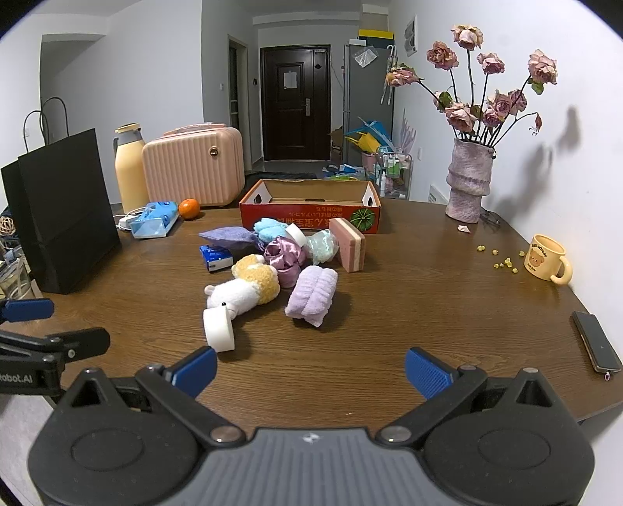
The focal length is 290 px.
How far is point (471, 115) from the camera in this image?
502mm

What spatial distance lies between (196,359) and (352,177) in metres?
3.090

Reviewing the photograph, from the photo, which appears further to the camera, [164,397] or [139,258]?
[139,258]

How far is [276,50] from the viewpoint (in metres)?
3.714

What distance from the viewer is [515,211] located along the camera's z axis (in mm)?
761

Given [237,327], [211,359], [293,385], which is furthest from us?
[237,327]

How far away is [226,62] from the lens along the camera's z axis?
9.048 ft

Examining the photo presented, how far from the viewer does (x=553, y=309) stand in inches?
17.35

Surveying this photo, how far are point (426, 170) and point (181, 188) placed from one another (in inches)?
63.44

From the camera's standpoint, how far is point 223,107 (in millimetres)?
2973

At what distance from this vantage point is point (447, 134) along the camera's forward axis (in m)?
1.361

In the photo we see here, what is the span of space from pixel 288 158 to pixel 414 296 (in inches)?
195.80

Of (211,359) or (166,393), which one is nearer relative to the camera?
(166,393)

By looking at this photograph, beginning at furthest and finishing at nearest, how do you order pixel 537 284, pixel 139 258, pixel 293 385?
1. pixel 139 258
2. pixel 537 284
3. pixel 293 385

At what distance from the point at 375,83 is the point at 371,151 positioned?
91.0 centimetres

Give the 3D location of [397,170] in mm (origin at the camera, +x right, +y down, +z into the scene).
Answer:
(662, -858, 2072)

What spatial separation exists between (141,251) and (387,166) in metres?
1.963

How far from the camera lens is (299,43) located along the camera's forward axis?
3.609m

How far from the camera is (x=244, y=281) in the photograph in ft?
1.424

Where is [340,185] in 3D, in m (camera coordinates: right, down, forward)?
(0.086, -0.286, 0.838)

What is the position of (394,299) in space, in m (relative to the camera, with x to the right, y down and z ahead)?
(0.139, 0.032, 0.478)

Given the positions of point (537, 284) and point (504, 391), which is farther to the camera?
point (537, 284)

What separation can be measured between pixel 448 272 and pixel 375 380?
1.044ft
